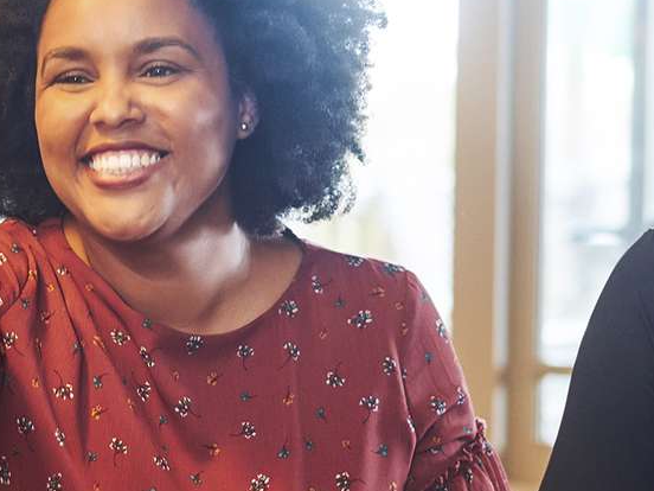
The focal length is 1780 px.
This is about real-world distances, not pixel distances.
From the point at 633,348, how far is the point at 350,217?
174 cm

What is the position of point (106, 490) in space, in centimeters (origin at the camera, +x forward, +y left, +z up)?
(180, 22, -25)

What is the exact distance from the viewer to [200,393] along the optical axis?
74.5 inches

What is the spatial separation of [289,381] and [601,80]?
1389 millimetres

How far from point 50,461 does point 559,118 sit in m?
1.58

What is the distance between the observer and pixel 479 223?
309 cm

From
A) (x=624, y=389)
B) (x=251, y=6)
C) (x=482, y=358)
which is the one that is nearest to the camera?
(x=624, y=389)

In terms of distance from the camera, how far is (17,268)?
192 centimetres

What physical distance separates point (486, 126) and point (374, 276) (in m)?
1.09

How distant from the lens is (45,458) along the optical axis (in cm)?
180

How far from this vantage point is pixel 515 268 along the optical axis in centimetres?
314

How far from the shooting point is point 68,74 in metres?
1.94

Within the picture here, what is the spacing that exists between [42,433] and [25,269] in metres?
0.21

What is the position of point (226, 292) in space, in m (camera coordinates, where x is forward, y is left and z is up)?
(2.00, 0.11, -0.05)

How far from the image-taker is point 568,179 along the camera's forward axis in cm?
316

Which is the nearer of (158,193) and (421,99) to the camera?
(158,193)

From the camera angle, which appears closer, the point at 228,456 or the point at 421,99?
the point at 228,456

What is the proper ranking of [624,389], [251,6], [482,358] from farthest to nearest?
1. [482,358]
2. [251,6]
3. [624,389]

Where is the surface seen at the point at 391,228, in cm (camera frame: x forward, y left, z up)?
(341, -12, 3)

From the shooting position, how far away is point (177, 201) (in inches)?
75.6

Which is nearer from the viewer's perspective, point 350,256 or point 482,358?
point 350,256

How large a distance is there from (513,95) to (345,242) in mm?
529

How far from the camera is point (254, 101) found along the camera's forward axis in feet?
6.95
